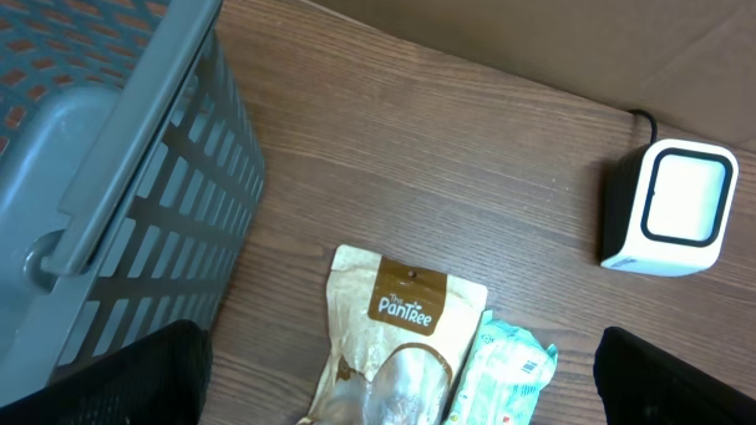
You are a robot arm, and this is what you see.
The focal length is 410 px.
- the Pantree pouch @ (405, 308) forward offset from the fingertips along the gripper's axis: 0.217 m
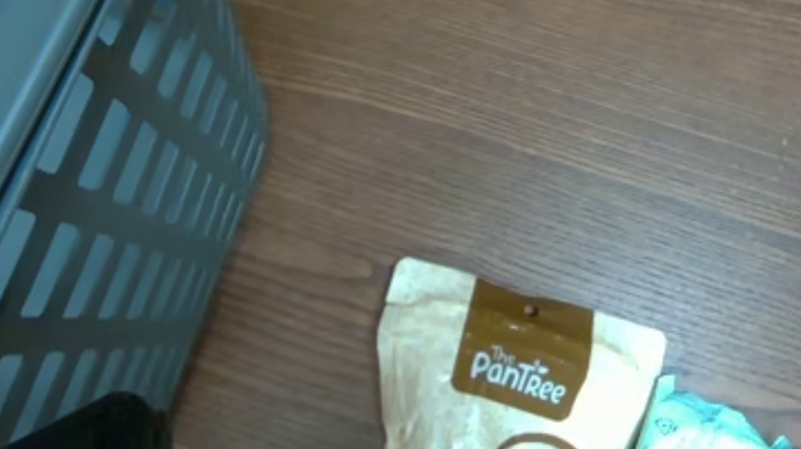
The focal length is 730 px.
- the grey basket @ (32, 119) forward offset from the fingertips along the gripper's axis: 0.069 m
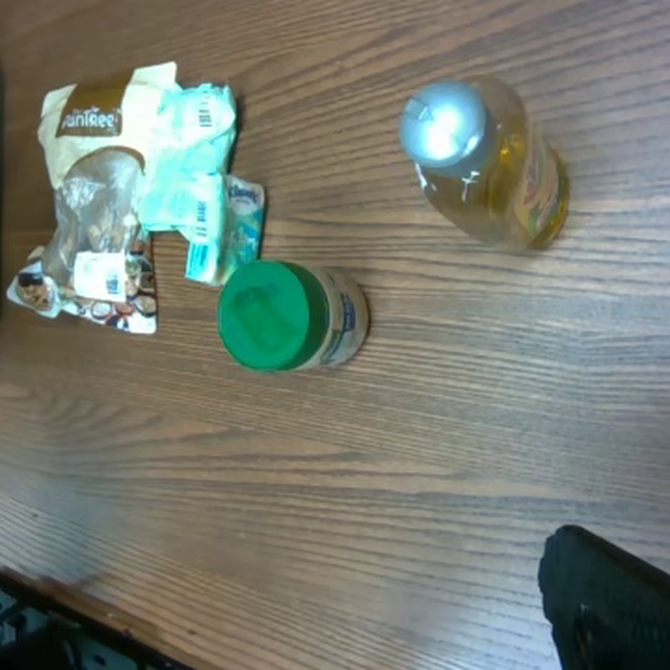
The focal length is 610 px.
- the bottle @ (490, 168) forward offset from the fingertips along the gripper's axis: 0.165 m
